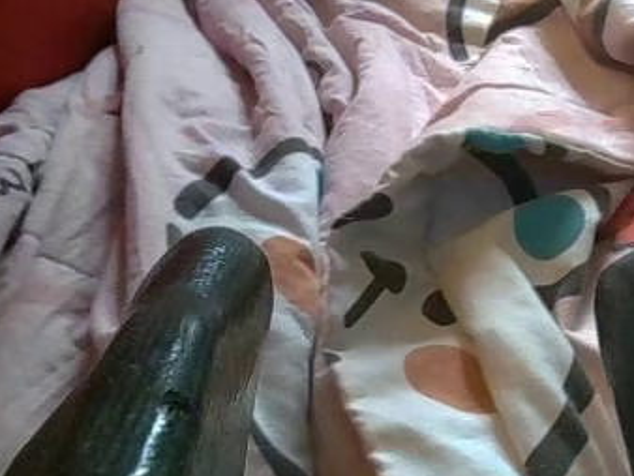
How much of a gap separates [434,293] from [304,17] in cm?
26.3

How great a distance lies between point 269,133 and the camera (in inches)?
13.26

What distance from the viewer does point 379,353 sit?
24.0cm

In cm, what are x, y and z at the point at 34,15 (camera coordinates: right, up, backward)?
(-14.2, 11.2, -38.8)

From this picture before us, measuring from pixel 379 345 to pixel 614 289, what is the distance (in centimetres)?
14.9

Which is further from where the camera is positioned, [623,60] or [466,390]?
[623,60]

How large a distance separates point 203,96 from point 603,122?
179mm

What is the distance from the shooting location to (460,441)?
21.5 cm

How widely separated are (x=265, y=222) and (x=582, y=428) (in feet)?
0.454

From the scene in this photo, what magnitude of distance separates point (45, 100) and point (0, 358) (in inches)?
6.66

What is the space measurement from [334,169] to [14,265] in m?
0.132

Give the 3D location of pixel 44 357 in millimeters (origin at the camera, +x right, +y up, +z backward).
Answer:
(-85, -37, -242)

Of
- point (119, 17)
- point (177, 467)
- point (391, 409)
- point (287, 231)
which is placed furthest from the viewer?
point (119, 17)

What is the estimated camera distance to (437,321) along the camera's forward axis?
0.252 metres

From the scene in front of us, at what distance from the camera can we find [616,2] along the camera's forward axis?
1.106 feet

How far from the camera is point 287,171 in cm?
31.4

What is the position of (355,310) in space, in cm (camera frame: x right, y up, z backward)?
(1.3, -2.4, -25.3)

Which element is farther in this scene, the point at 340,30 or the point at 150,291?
the point at 340,30

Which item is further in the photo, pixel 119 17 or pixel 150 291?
pixel 119 17

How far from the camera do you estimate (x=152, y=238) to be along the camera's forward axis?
0.872ft

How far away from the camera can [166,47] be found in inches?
15.28

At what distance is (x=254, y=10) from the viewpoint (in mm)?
470

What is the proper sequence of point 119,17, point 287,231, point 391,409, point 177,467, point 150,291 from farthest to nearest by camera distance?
point 119,17 > point 287,231 > point 391,409 > point 150,291 > point 177,467
